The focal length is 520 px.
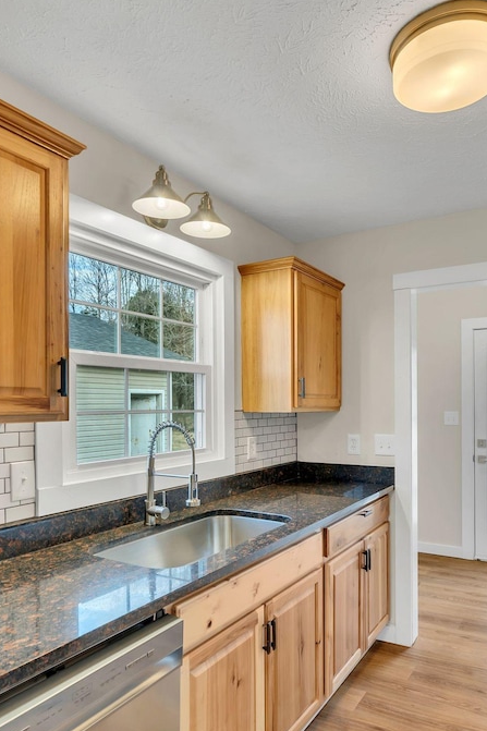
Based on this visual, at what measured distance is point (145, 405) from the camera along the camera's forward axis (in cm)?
234

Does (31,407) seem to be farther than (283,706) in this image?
No

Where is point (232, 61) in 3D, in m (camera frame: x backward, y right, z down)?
(-1.62, -0.03, -0.92)

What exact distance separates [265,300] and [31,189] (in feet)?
4.85

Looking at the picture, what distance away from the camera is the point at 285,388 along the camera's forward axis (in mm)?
2670

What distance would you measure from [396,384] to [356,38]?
1878 mm

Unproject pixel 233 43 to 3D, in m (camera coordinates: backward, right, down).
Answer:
(-1.54, -0.02, -0.92)

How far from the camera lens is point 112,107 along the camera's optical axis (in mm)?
1890

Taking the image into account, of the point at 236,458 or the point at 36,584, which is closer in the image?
the point at 36,584

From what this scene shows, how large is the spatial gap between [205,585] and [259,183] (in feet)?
6.01

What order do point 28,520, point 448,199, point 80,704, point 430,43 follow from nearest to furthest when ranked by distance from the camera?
point 80,704 < point 430,43 < point 28,520 < point 448,199

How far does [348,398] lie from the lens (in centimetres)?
316

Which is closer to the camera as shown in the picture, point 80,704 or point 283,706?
point 80,704

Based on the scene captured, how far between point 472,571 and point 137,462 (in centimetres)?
307

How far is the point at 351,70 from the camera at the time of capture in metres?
1.64

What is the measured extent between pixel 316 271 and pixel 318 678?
6.50 feet

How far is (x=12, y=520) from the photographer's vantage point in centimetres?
168

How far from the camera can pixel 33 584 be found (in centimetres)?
141

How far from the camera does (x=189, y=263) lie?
8.13ft

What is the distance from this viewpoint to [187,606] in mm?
1407

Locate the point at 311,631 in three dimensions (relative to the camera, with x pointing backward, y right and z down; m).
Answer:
(-2.02, 0.27, 1.06)

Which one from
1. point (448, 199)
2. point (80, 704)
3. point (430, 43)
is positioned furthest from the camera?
point (448, 199)

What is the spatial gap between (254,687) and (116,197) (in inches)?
72.9
